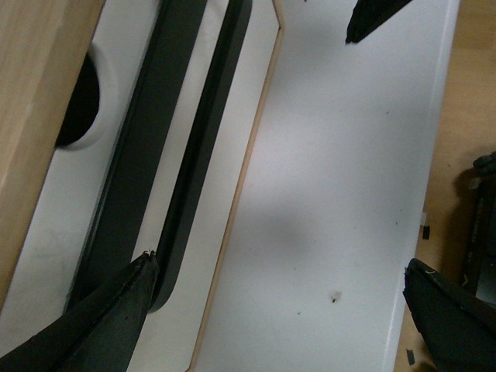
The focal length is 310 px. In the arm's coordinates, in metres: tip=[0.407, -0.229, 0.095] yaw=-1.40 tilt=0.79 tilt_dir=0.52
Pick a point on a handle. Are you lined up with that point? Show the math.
Handle: at (194, 155)
Where the gripper would land if lowered straight down: (321, 255)
Error right in the picture ≈ -0.050 m
Error up in the picture ≈ 0.050 m
Picture right, in the arm's axes = (cos(yaw), sin(yaw)) = (cos(-1.40), sin(-1.40)) = (0.170, -0.985)
Picture up, in the arm's axes = (-sin(yaw), cos(yaw)) = (0.985, 0.170)
Move = error right * picture right + error up * picture up = -0.050 * (0.170, -0.985) + 0.050 * (0.985, 0.170) = (0.041, 0.058) m
Goal = tip + move = (0.407, -0.229) + (0.041, 0.058) = (0.448, -0.171) m
Length of the move = sqrt(0.041^2 + 0.058^2) = 0.071 m
Lined up (within 0.02 m)? 0.071 >= 0.02, so no
